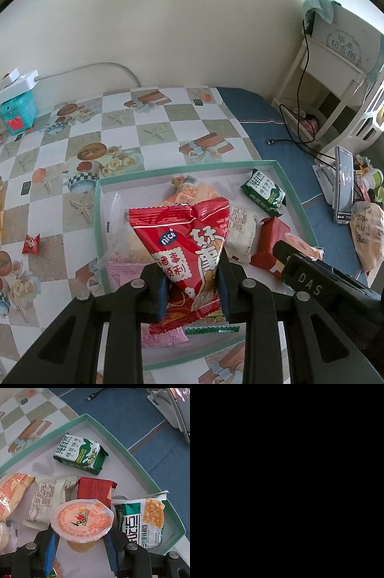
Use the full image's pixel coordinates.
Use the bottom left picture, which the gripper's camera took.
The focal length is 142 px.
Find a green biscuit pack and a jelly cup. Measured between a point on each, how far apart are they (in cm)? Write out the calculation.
Green biscuit pack: at (80, 454), depth ≈ 19.1 cm
Jelly cup: at (82, 521), depth ≈ 10.5 cm
Gap across the image ≈ 6.7 cm
Depth gap = 19.1 - 10.5 = 8.6 cm
Distance = sqrt(gap across the image^2 + depth gap^2) = sqrt(6.7^2 + 8.6^2) = 10.9 cm
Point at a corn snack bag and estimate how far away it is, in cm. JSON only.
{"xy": [144, 522], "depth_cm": 13.5}
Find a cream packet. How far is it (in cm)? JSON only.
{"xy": [52, 497], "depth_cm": 18.2}
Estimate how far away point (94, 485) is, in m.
0.169
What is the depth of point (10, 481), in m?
0.183
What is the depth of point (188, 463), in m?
0.182
